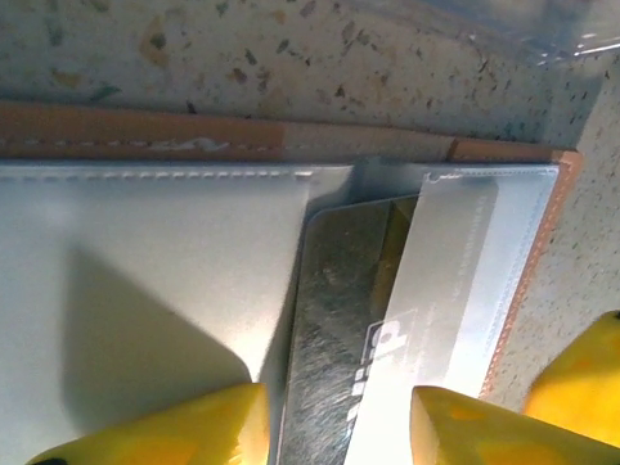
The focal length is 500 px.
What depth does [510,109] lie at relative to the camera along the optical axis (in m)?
0.120

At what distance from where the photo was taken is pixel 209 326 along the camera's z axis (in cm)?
8.0

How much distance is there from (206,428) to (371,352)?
45 mm

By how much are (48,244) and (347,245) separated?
0.047 metres

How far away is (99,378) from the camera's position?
2.84 inches

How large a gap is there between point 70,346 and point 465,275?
3.44 inches

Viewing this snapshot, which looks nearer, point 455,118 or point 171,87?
point 171,87

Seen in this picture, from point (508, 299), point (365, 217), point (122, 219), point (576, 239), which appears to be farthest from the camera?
point (576, 239)

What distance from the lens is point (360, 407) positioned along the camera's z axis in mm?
115

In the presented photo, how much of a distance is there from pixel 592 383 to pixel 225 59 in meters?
0.101

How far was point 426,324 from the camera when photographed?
11.8 centimetres

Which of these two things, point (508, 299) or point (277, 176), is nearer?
point (277, 176)

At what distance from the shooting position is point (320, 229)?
8.5 cm

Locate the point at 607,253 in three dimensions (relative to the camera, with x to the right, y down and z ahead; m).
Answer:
(0.126, 0.009, 0.206)

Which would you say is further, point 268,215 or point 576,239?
point 576,239

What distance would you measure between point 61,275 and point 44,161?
14 millimetres

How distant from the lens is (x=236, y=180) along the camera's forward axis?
0.241ft

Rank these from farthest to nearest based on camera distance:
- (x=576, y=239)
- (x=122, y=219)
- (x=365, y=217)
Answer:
1. (x=576, y=239)
2. (x=365, y=217)
3. (x=122, y=219)

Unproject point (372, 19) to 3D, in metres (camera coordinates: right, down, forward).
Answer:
(0.011, -0.036, 0.085)

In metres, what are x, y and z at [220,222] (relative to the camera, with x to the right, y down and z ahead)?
(-0.013, -0.001, 0.075)

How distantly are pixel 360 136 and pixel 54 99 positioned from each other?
49 mm

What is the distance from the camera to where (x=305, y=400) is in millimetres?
100

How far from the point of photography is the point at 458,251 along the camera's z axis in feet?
0.373
